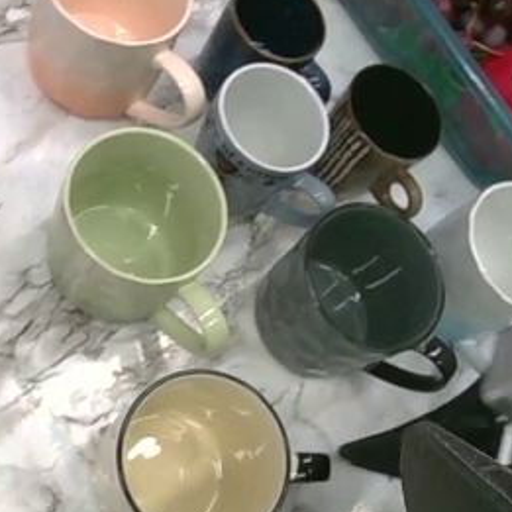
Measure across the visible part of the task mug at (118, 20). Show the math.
Actual size: about 8.8 cm
Endpoints: (32, 20), (187, 20)
Size in pixels = 187 - 32 = 155 px
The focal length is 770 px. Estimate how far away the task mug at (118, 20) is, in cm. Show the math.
Depth = focal length * actual size / size in pixels = 770 * 8.8 / 155 = 43.7 cm
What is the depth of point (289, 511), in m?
0.475
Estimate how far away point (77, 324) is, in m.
0.460
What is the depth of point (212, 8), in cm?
55.4
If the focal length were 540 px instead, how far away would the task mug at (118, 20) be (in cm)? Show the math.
Depth = focal length * actual size / size in pixels = 540 * 8.8 / 155 = 30.7 cm
